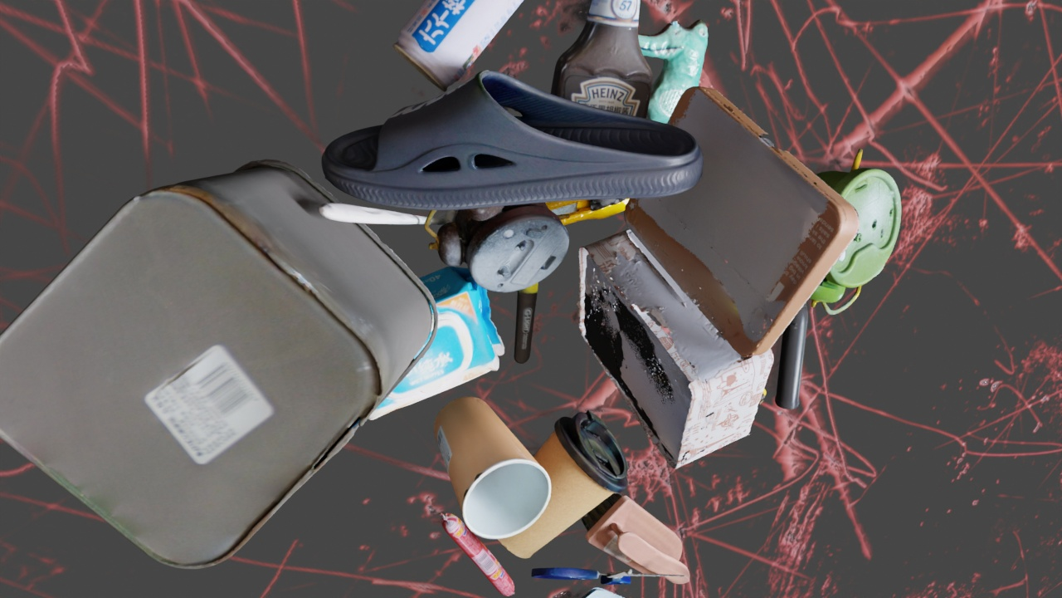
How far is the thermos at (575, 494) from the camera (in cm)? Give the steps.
Edges: (500, 543), (624, 456)
True size parallel to the image plane ≈ 15.0 cm
Apparent size = sqrt((624 - 500)^2 + (543 - 456)^2) = 151 px
Focal length ≈ 760 px
Distance = focal length * true size / apparent size = 760 * 15.0 / 151 = 75.5 cm
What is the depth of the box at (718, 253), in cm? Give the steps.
Edges: (812, 171), (643, 427)
True size parallel to the image plane ≈ 24.4 cm
Apparent size = sqrt((812 - 643)^2 + (427 - 171)^2) = 307 px
Distance = focal length * true size / apparent size = 760 * 24.4 / 307 = 60.4 cm
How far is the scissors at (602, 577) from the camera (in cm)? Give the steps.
Edges: (531, 572), (669, 580)
True size parallel to the image plane ≈ 14.9 cm
Apparent size = sqrt((669 - 531)^2 + (580 - 572)^2) = 138 px
Distance = focal length * true size / apparent size = 760 * 14.9 / 138 = 82.1 cm
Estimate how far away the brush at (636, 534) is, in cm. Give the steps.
Edges: (582, 517), (689, 579)
True size parallel to the image plane ≈ 13.7 cm
Apparent size = sqrt((689 - 582)^2 + (579 - 517)^2) = 124 px
Distance = focal length * true size / apparent size = 760 * 13.7 / 124 = 84.0 cm
